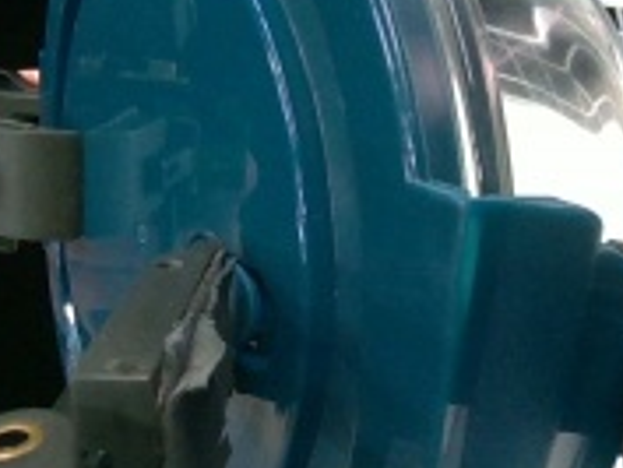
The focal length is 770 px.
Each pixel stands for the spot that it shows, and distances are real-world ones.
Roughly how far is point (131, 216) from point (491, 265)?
12.3 centimetres

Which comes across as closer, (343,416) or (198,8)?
(343,416)

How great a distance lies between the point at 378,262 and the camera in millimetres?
80

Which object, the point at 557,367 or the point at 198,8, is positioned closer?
the point at 557,367

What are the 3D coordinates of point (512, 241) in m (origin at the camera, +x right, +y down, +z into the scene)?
(0.018, 0.001, 0.069)

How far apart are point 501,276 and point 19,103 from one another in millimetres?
192

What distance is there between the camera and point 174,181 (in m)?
0.14

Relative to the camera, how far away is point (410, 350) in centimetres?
7.6

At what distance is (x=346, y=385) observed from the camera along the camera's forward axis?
8.8cm

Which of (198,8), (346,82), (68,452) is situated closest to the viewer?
(68,452)

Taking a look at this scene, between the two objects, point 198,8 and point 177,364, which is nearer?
point 177,364

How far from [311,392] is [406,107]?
37 mm

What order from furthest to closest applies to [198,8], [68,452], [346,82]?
[198,8] → [346,82] → [68,452]

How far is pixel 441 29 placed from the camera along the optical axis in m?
0.08

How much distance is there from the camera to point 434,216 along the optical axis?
0.07 meters

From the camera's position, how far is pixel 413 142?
0.08m

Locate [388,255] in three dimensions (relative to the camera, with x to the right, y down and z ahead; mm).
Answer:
(8, 2, 79)

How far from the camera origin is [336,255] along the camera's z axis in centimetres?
8.8

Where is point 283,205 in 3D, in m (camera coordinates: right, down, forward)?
(-0.003, -0.003, 0.095)

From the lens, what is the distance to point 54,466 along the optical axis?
6.2 cm

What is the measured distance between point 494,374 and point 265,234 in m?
0.04

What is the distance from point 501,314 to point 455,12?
3.3 centimetres

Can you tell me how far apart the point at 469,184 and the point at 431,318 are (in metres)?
0.01
